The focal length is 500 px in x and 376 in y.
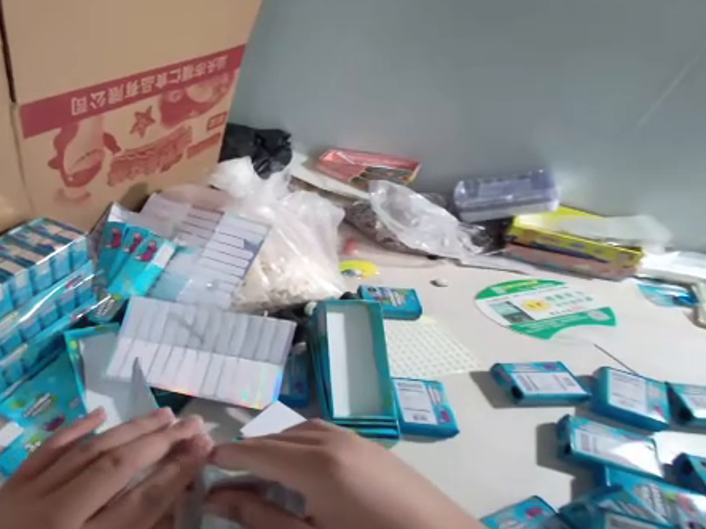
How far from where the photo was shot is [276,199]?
879mm

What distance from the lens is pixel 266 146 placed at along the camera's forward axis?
121.3 centimetres

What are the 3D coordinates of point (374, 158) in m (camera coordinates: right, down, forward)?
(0.041, -0.338, 1.284)

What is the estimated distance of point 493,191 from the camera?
3.949 feet

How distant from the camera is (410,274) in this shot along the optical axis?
1125 millimetres

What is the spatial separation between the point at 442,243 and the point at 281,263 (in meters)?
0.387

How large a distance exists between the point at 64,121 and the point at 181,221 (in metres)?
0.324

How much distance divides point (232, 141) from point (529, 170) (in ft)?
2.091

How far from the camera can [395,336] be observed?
92.4cm

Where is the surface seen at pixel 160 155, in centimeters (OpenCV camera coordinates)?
(-32.3, -25.4, 80.9)

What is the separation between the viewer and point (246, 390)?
0.692 m

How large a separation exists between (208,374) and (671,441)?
25.24 inches

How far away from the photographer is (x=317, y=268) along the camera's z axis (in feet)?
2.998

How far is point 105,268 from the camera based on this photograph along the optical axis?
717 millimetres

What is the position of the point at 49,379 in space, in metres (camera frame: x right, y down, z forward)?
(-0.449, 0.236, 0.659)

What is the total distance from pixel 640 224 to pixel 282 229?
735 mm

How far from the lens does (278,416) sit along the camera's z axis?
0.680m
